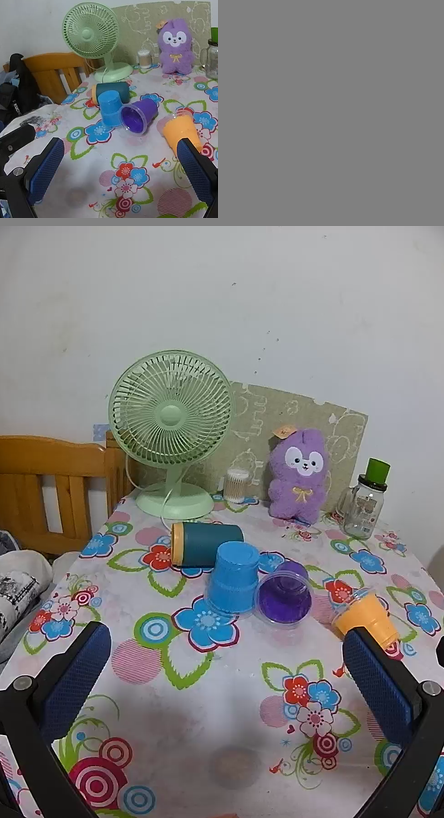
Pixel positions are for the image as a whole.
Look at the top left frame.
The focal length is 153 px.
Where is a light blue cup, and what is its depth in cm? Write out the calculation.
Location: (109, 110)
Edge pixels: (108, 90), (116, 127)
Span in pixels = sqrt((116 - 108)**2 + (127 - 90)**2) = 38 px
Real span ~ 9.3 cm
Depth = focal length * real span / span in pixels = 153 * 9.3 / 38 = 37.4 cm
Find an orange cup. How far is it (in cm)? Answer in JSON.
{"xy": [181, 130], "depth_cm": 26.4}
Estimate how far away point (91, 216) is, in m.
0.203
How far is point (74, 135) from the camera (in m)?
0.389
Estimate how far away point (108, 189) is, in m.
0.246
